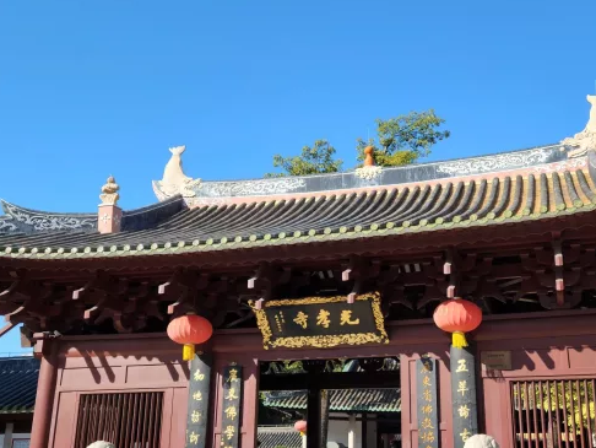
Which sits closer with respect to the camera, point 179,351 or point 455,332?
point 455,332

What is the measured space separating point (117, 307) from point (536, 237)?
685 cm

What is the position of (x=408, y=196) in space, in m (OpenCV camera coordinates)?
(2.16, -0.52, 12.89)

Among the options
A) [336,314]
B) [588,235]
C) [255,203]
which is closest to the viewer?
[588,235]

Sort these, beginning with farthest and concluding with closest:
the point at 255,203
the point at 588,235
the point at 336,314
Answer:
the point at 255,203, the point at 336,314, the point at 588,235

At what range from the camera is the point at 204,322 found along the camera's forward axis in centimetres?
1058

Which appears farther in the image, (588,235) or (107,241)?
(107,241)

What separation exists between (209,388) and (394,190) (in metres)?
5.50

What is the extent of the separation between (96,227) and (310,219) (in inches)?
158

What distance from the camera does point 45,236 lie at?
464 inches

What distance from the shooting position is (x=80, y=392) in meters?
11.6

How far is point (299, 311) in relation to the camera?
33.9 feet

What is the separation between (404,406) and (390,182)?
18.0ft

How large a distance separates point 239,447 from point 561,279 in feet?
18.0

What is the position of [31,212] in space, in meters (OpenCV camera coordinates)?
(-4.75, -0.17, 12.35)

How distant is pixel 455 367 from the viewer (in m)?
9.44

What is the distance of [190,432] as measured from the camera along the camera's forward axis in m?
10.5

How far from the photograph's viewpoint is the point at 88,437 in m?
11.4

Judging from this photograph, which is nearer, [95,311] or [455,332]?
[455,332]

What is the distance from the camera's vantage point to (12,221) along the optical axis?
12.0 m

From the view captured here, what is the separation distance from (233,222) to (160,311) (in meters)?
2.22

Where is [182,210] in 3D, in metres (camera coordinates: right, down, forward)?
(-2.50, -0.27, 14.75)

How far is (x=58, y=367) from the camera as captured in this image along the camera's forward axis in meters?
11.9
